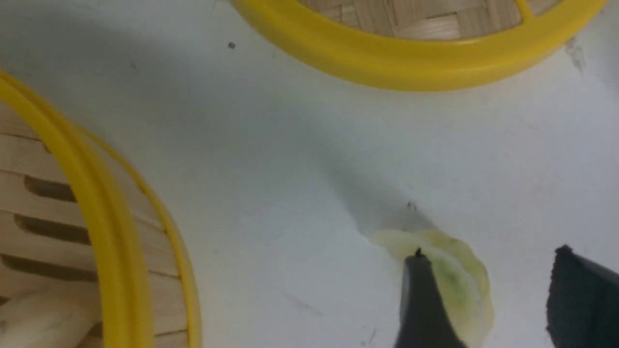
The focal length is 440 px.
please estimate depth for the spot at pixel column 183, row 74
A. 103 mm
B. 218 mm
B. 218 mm
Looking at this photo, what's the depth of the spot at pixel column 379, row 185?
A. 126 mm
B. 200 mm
B. 200 mm
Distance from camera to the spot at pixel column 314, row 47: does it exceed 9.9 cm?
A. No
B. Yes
B. Yes
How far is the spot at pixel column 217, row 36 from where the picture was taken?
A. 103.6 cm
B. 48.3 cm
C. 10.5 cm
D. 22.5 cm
D. 22.5 cm
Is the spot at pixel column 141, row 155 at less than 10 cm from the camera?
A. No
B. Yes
A. No
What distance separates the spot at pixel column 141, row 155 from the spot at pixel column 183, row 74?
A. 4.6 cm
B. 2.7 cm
A. 4.6 cm
